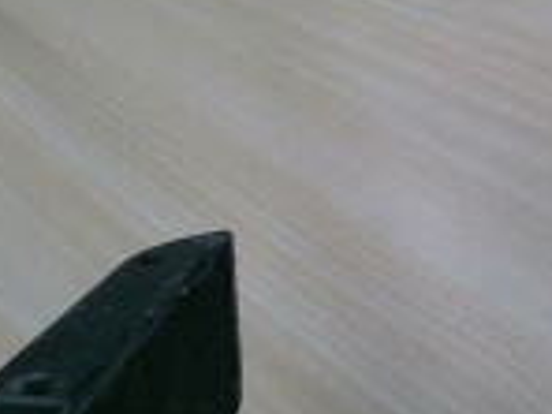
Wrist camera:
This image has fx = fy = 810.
<question>Depth to the spot at <173, 199>, please. (Unit: m)</question>
<answer>0.184 metres.</answer>
<question>is the spot at <214, 162> closer than 0.085 metres to the camera
Return a boolean.</question>
<answer>False</answer>
<question>How far is the spot at <441, 121> from me, looking through this camera (m)?</question>
<answer>0.174 metres.</answer>
<question>At what distance from the camera does the spot at <218, 244> appear (m)?</question>
<answer>0.085 metres.</answer>
<question>closest to cam between the spot at <54, 281> and the spot at <221, 1>?</question>
<answer>The spot at <54, 281>.</answer>
<question>Could you work out the distance between the spot at <214, 162> and the spot at <359, 359> (m)?</question>
<answer>0.061 metres.</answer>
<question>How far off is the spot at <441, 121> from the spot at <173, 199> (m)?</question>
<answer>0.060 metres.</answer>
<question>Distance of the spot at <359, 359> from camera < 0.33 metres? Return a boolean.</question>
<answer>True</answer>
